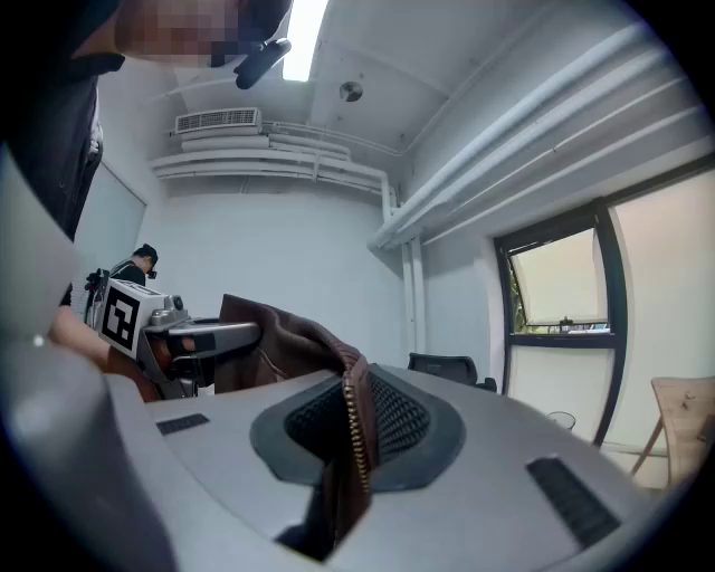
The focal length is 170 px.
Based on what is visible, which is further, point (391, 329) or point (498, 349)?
point (391, 329)

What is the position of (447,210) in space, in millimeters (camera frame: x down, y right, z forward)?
(-590, 686, 1186)

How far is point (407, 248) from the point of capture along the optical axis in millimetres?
1847

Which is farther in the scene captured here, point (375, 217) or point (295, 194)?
point (375, 217)

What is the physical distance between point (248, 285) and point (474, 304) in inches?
84.98

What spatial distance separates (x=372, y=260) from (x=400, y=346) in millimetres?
1160

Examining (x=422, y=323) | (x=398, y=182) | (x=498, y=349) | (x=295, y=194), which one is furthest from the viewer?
(x=398, y=182)

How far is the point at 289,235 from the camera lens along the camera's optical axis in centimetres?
178.8

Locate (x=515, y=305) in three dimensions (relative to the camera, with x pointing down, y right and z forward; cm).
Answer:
(18.2, 139.0, 119.6)

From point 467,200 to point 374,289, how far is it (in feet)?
4.47

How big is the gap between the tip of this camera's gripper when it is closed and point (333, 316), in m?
1.78

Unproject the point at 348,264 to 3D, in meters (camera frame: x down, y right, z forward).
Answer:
(-0.248, -0.146, 1.977)

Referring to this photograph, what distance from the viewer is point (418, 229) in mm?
1527

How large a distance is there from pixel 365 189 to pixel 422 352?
200.4cm

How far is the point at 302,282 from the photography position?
1.77 meters

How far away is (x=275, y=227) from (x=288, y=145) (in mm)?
897

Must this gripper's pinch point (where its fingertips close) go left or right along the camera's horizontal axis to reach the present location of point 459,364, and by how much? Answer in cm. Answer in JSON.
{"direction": "right", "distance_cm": 46.9}

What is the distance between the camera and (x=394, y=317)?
209.7 centimetres

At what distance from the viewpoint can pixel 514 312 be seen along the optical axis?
3.853ft

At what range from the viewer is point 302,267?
1.79 metres

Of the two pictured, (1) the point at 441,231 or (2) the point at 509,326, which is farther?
(1) the point at 441,231

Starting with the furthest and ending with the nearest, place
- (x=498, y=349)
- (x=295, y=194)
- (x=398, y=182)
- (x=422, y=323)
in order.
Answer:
1. (x=398, y=182)
2. (x=295, y=194)
3. (x=422, y=323)
4. (x=498, y=349)

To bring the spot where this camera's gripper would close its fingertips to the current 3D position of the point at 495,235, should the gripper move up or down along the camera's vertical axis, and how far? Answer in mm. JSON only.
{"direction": "up", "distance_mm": 485}

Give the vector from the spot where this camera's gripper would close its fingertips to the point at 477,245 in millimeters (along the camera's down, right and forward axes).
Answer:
(-390, 993, 1132)

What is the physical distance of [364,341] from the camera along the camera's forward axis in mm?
1925

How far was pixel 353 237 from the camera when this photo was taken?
6.742ft

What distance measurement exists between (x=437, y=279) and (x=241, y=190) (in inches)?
98.30
